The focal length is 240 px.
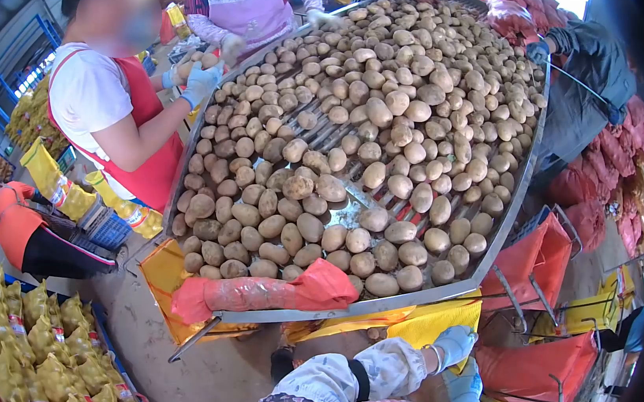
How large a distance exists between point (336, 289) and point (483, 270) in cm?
31.3

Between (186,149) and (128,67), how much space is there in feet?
1.032

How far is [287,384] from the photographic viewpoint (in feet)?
0.804

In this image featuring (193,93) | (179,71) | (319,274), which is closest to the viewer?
(319,274)

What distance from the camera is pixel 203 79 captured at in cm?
51.7

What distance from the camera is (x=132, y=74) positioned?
38.9cm

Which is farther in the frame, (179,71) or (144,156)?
(179,71)

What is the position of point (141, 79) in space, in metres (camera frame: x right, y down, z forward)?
(-0.442, -0.323, 0.427)

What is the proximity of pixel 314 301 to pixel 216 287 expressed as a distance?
0.670 feet

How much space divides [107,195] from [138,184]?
81.9 cm

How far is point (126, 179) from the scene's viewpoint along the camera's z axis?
0.513 meters

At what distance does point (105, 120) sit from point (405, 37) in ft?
2.774

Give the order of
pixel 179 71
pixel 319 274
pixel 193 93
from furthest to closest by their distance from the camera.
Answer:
pixel 179 71
pixel 193 93
pixel 319 274

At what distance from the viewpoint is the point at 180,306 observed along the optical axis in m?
0.411

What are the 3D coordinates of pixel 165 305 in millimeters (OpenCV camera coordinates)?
(-461, 308, 559)

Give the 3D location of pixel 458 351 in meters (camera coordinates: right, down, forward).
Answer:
(0.243, 0.248, 0.306)

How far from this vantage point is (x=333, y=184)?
52.6cm

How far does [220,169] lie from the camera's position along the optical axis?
23.26 inches

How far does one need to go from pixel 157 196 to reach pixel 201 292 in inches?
14.61

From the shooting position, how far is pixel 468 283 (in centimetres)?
40.3

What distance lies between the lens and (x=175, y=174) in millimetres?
604
